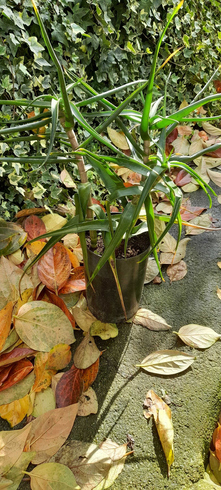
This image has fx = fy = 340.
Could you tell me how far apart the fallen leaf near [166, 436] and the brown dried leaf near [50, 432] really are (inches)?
Straight line: 8.5 in.
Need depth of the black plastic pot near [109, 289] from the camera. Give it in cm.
I'd estimate 74.3 cm.
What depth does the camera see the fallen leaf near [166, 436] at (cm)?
Around 63.9 cm.
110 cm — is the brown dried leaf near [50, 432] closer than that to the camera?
Yes
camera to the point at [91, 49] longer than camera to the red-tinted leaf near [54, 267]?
Yes
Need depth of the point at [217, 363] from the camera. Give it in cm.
Its depth is about 75.7 cm.
